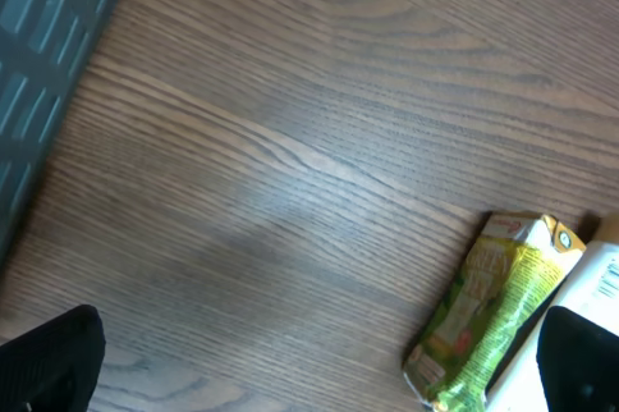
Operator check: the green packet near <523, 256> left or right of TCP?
Right.

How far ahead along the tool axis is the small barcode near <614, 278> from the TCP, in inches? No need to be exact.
6in.

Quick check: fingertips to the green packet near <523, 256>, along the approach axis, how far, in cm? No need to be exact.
13cm.

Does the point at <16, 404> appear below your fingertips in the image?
Yes.

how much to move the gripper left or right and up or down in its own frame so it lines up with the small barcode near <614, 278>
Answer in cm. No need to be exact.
20cm to the right, 10cm down.

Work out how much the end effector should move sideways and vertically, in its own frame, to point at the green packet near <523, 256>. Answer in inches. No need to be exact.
5in to the right, 3in down.

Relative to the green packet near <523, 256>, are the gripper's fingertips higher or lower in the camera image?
Lower.

